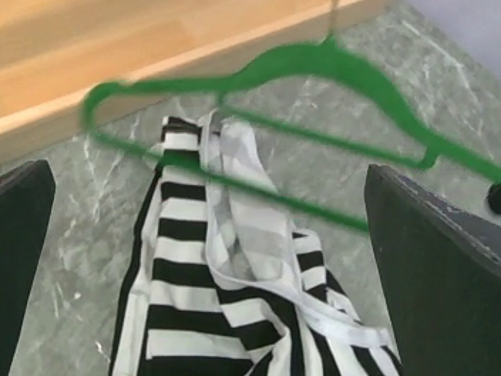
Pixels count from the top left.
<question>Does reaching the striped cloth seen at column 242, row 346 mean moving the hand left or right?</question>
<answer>Hmm, right.</answer>
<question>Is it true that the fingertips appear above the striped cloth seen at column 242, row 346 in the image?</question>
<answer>Yes.</answer>
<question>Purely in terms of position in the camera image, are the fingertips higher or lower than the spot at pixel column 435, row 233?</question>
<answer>The fingertips are higher in the camera image.</answer>
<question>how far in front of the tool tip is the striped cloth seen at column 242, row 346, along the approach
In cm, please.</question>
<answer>Approx. 5.7 centimeters.</answer>
